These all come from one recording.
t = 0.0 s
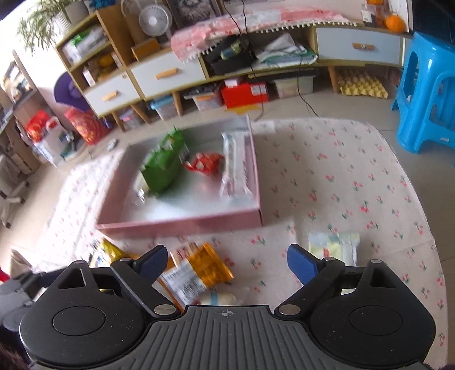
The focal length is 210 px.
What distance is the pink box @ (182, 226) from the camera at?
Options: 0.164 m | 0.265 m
0.265 m
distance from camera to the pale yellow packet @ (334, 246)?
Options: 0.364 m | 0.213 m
0.213 m
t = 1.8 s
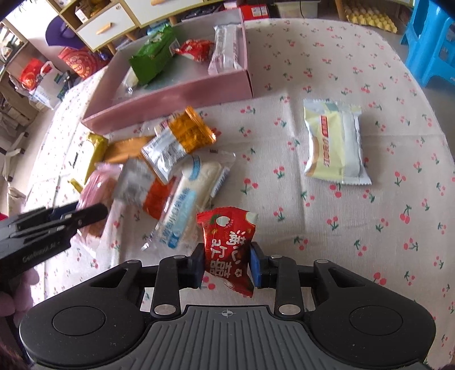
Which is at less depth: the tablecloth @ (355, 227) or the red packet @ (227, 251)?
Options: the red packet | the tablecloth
the red packet
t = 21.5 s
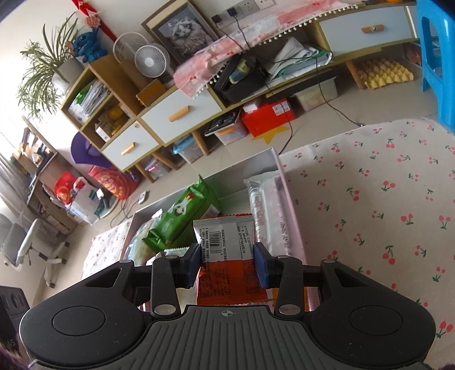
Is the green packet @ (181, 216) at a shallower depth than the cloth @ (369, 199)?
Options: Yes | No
No
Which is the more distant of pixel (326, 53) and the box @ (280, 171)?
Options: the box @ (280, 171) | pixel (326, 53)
pixel (326, 53)
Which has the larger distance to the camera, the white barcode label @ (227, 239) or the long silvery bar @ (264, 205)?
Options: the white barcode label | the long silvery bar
the long silvery bar
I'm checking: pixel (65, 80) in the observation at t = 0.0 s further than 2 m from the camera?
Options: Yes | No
No
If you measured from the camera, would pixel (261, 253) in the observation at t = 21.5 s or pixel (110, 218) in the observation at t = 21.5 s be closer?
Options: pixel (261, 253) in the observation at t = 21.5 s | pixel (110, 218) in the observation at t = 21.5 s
pixel (261, 253) in the observation at t = 21.5 s
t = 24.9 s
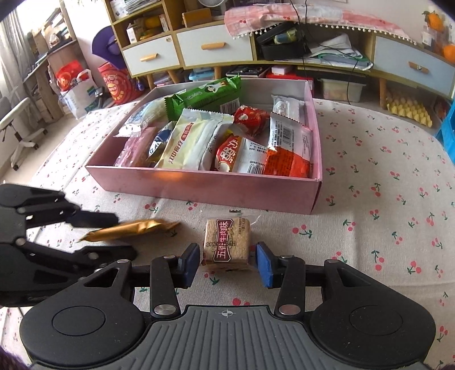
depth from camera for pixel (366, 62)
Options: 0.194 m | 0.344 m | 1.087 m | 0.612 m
0.612 m
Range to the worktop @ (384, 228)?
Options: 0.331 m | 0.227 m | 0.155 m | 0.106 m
0.155 m
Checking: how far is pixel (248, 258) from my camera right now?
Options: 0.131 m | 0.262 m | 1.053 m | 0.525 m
0.131 m
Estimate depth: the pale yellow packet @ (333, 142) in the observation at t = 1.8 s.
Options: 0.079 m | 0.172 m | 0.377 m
0.172 m
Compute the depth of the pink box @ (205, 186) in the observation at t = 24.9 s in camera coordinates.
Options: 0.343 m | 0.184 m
0.184 m
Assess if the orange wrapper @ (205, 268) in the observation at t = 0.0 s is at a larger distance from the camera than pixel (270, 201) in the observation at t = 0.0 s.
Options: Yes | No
No
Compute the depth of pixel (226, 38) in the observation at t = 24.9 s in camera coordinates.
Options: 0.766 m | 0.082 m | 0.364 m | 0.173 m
0.766 m
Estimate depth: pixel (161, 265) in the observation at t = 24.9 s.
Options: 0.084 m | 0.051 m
0.084 m
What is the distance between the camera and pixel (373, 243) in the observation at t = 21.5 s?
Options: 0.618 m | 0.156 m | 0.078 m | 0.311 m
0.156 m
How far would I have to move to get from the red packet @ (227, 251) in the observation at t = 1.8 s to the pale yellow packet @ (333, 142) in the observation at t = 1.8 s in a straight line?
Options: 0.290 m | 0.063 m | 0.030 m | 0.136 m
0.136 m
